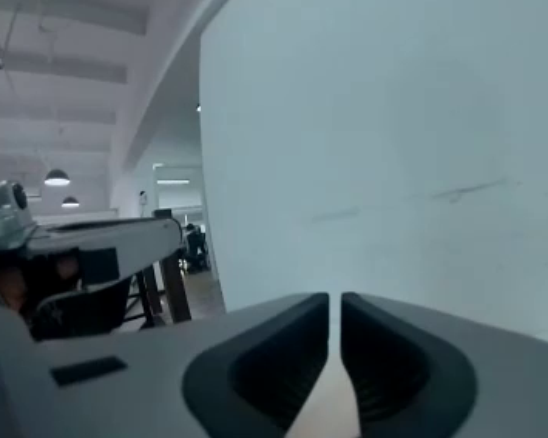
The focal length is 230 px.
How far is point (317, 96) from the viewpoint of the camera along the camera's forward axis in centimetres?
54.8

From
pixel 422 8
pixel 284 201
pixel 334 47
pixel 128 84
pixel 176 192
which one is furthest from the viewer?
pixel 176 192

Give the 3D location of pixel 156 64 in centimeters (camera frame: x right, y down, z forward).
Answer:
(-108.5, -127.2, 172.1)

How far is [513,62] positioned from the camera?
0.667 ft

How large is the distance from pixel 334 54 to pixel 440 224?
0.483m

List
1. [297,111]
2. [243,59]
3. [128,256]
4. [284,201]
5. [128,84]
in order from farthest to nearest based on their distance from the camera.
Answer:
[128,84] > [243,59] > [284,201] > [297,111] > [128,256]

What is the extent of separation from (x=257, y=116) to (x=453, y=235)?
680 millimetres

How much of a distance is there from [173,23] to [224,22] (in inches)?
36.18

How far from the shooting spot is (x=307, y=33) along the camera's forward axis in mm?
539

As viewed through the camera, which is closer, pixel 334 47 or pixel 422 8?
pixel 422 8

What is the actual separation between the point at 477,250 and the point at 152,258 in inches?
18.36

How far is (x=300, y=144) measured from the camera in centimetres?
61.6

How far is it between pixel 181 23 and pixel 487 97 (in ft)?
5.964

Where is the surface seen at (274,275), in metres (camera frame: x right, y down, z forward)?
(-0.003, 0.185, 0.778)

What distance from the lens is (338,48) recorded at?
0.472m

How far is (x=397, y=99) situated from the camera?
1.274ft

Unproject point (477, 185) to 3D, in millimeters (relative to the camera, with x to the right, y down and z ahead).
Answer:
(348, -46, 303)

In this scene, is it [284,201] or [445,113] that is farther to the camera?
[284,201]

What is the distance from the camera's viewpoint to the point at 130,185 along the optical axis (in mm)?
4307

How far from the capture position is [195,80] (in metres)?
1.601

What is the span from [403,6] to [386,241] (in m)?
0.533

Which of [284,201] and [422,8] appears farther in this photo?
[284,201]

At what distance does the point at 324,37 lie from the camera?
498mm
